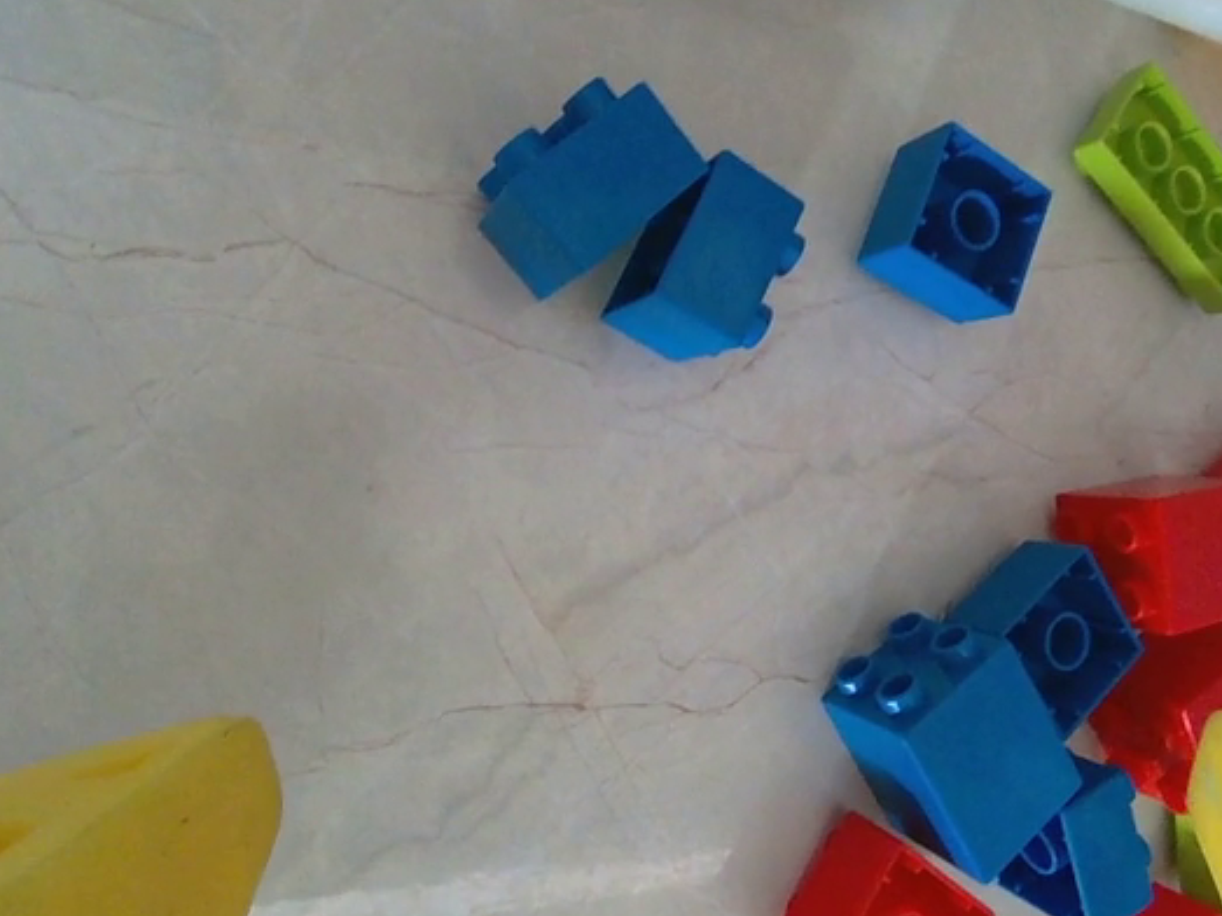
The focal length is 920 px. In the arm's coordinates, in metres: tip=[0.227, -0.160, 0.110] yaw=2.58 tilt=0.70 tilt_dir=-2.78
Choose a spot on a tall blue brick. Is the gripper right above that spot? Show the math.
Tall blue brick: pixel (942, 723)
Going straight down, the gripper lands at: (509, 638)
Gap right in the image ≈ 0.077 m
Gap up in the image ≈ -0.018 m
Image right, in the arm's axes = (cos(yaw), sin(yaw)) = (cos(2.58), sin(2.58)) = (-0.846, 0.533)
Image up, in the arm's axes = (-sin(yaw), cos(yaw)) = (-0.533, -0.846)
Move = gap right · image right + gap up · image up = 0.077 · (-0.846, 0.533) + (-0.018) · (-0.533, -0.846) = (-0.056, 0.056) m
New position = tip + move = (0.227, -0.160) + (-0.056, 0.056) = (0.171, -0.104) m
Distance to move = √((-0.056)² + 0.056²) = 0.079 m
Lined up (within 0.02 m)? 0.079 ≥ 0.02, so no
